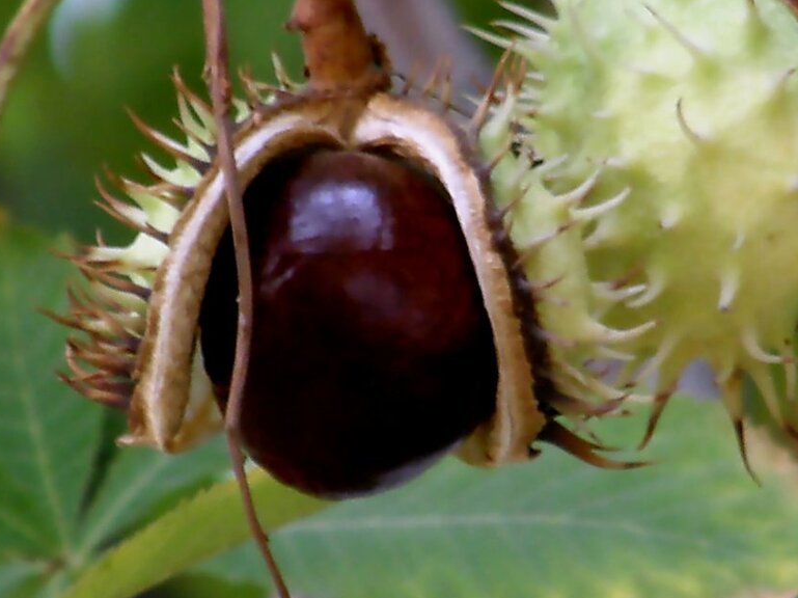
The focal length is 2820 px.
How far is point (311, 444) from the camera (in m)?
0.241
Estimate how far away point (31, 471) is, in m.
0.312
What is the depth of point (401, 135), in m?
0.247
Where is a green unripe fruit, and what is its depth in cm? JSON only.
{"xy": [720, 132], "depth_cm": 24.2}
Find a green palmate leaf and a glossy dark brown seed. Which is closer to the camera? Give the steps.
Green palmate leaf: pixel (520, 548), depth ≈ 29.7 cm
Glossy dark brown seed: pixel (353, 324), depth ≈ 24.0 cm
Comparison: 24.0 < 29.7
Closer to the camera: glossy dark brown seed
